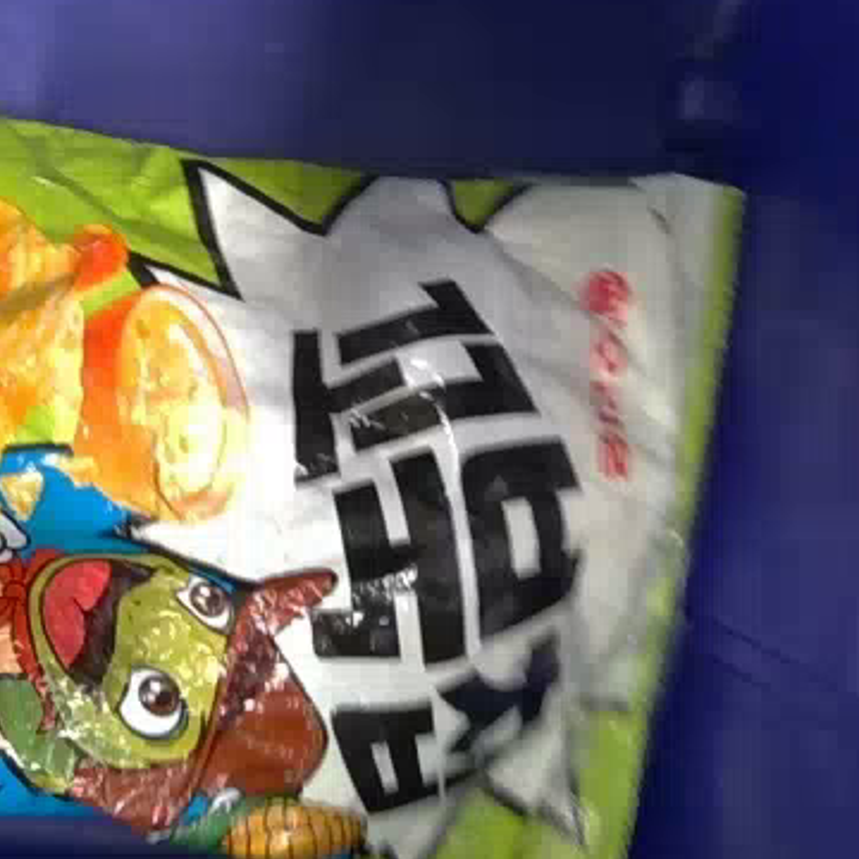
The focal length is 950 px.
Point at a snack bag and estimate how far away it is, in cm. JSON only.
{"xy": [299, 464], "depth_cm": 18.3}
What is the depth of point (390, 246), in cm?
20.3
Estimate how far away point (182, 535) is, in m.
0.178
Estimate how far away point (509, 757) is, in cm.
19.9
